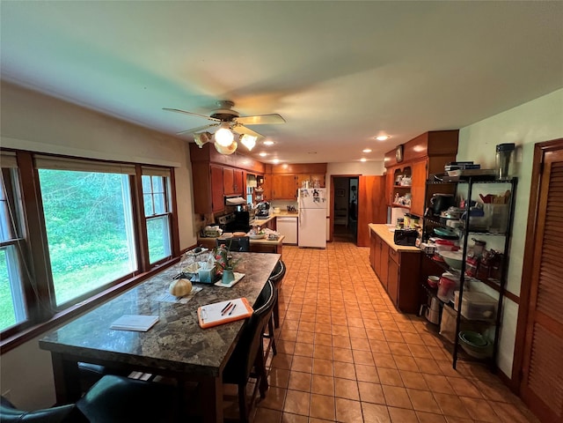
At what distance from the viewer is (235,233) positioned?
3.85 meters

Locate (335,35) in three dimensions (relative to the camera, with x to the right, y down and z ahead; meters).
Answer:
(0.23, -0.76, 0.97)

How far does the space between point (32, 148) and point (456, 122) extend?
3.63 m

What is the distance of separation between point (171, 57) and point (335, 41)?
0.81m

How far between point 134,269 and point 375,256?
3830 millimetres

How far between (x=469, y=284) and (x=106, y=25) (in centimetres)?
347

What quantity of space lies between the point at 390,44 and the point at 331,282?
11.4 ft

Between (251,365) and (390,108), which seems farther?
(390,108)

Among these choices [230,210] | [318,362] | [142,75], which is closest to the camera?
[142,75]

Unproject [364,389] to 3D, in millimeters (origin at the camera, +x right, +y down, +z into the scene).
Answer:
(680, 1450, 1837)

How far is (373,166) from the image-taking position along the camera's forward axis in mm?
6176

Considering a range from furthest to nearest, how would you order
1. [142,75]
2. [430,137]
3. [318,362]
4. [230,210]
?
[230,210] → [430,137] → [318,362] → [142,75]

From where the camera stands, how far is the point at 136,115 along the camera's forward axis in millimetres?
2096

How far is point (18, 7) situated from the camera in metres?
0.80

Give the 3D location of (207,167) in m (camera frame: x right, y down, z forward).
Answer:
(-1.11, -0.65, 3.35)

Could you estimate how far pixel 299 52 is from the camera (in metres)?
1.09

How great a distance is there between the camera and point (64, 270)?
1.85 m

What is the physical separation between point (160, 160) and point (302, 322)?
263 cm

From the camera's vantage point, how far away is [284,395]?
179 cm

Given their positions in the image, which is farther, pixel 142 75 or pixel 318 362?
pixel 318 362

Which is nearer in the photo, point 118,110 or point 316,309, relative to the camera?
point 118,110

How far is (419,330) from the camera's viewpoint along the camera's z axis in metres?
2.58

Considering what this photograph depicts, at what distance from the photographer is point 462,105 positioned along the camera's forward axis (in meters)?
1.83
